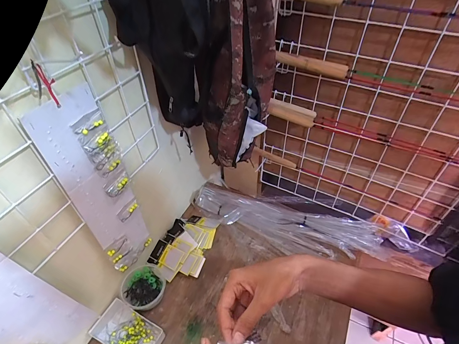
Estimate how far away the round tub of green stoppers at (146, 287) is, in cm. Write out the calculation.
Edges: (146, 264), (146, 310)
Actual size ≈ 10.9 cm
Size in pixels = 310 − 264 = 46 px
Focal length ≈ 280 px
Distance = focal length × actual size ÷ size in pixels = 280 × 10.9 ÷ 46 = 66.3 cm
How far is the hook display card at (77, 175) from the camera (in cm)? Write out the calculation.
Edges: (49, 100), (131, 265)
Actual size ≈ 32.0 cm
Size in pixels = √((131 − 49)² + (265 − 100)²) = 184 px
Distance = focal length × actual size ÷ size in pixels = 280 × 32.0 ÷ 184 = 48.7 cm
